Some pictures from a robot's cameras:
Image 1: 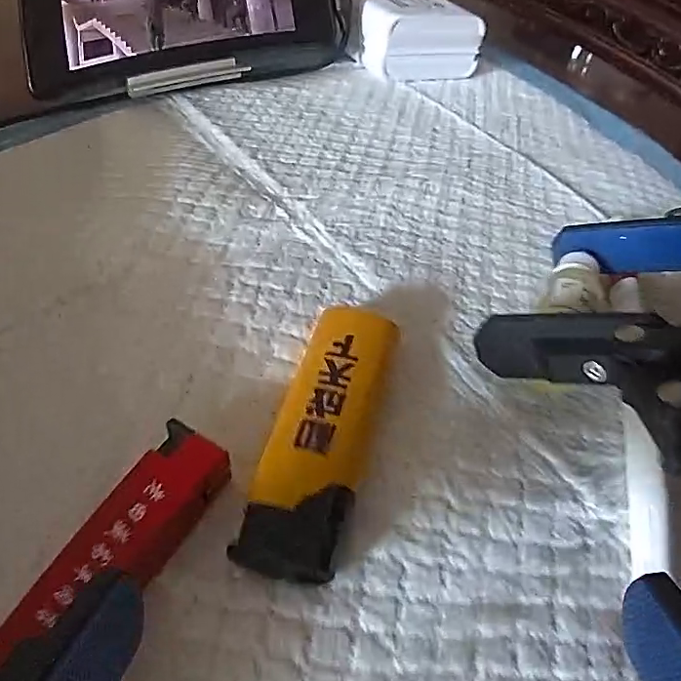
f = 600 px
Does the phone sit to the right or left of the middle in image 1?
left
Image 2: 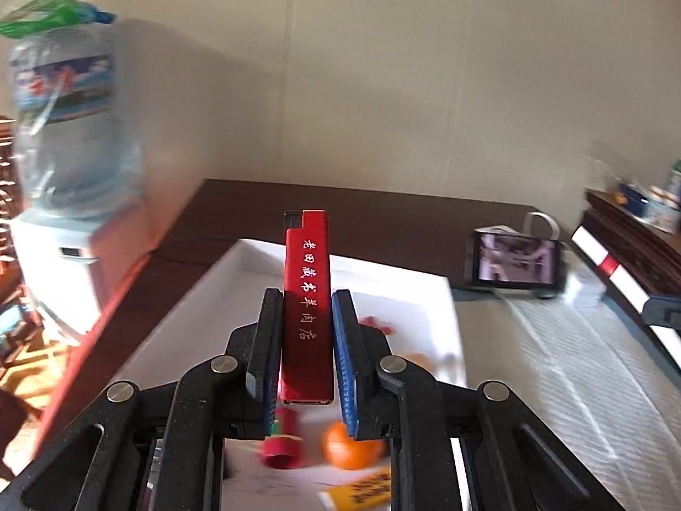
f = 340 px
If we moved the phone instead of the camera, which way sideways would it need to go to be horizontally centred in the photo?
left
